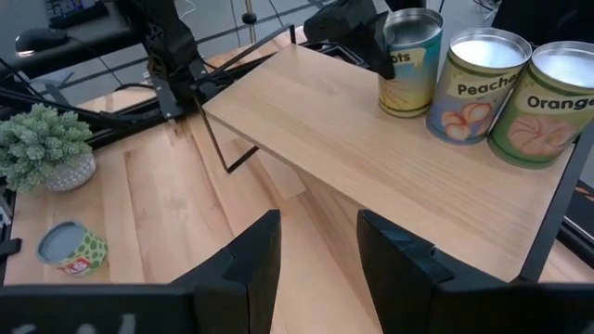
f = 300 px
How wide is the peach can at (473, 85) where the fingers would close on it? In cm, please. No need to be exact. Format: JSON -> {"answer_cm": 6}
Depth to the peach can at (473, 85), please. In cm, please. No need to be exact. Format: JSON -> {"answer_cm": 27}
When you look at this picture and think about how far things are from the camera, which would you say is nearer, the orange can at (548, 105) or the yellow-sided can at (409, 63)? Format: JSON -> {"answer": "orange can"}
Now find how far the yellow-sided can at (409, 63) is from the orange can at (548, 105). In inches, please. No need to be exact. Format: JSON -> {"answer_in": 5}
